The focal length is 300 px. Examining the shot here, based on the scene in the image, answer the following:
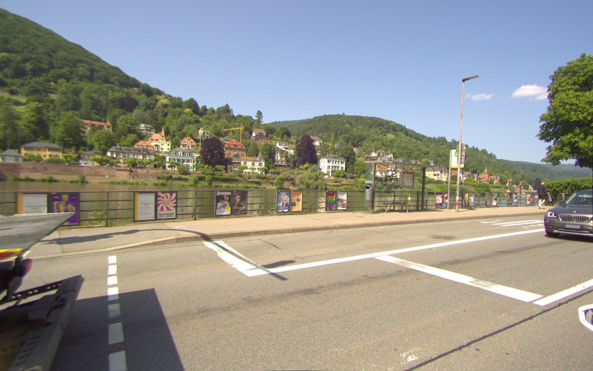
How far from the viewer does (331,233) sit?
9.08m

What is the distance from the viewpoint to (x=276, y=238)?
7.98m

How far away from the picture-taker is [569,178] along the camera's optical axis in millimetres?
28555

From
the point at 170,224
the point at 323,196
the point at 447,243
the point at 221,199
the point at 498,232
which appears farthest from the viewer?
the point at 323,196

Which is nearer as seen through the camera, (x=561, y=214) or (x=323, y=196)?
(x=561, y=214)

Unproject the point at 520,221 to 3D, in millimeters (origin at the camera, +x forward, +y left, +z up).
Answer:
(12828, -9369, -1376)

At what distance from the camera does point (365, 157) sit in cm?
1502

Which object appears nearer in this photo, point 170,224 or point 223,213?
point 170,224

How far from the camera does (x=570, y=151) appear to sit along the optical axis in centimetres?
3593

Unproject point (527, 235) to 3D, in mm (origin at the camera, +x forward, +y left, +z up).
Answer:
(9206, -6909, -1392)

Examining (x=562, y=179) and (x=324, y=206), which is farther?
(x=562, y=179)

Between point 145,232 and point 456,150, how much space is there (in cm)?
1699

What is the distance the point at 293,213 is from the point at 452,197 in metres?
12.4

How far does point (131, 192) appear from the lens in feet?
31.1

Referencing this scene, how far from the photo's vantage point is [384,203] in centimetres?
1575

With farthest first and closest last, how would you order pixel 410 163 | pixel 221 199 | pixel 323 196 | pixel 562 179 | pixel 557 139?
pixel 557 139
pixel 562 179
pixel 410 163
pixel 323 196
pixel 221 199

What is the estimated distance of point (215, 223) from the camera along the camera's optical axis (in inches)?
375

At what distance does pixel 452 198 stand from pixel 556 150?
1072 inches

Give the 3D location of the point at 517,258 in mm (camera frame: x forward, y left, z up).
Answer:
(6255, -4496, -1398)

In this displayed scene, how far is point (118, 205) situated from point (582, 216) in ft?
45.7

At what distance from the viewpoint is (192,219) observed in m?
10.1

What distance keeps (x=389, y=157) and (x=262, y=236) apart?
8590mm

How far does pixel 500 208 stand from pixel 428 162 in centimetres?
522
